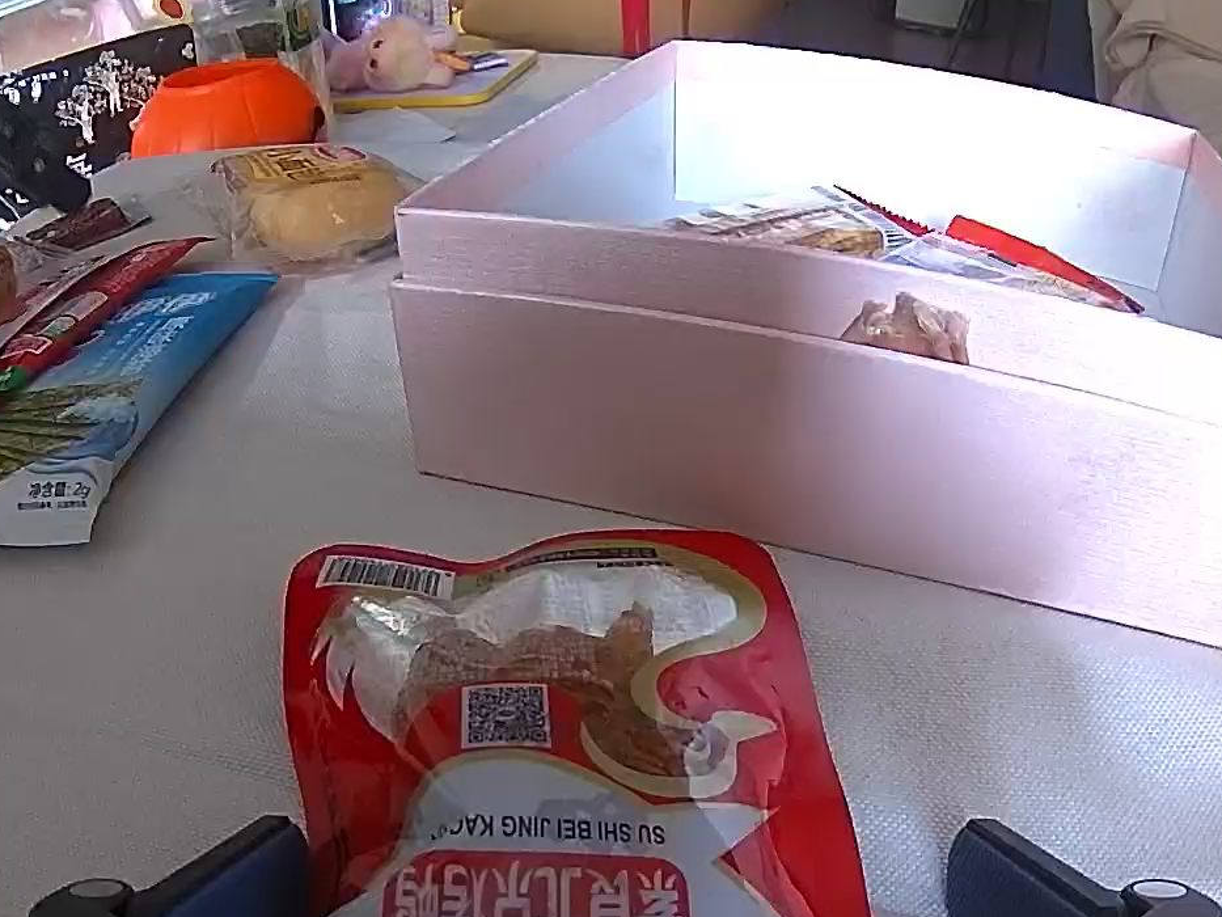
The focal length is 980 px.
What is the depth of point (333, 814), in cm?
13.0
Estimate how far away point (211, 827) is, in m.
0.155
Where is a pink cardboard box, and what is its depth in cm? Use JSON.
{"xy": [1154, 469], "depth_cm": 16.4}
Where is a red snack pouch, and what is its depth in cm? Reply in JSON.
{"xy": [580, 829], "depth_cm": 12.1}
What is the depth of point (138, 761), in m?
0.165
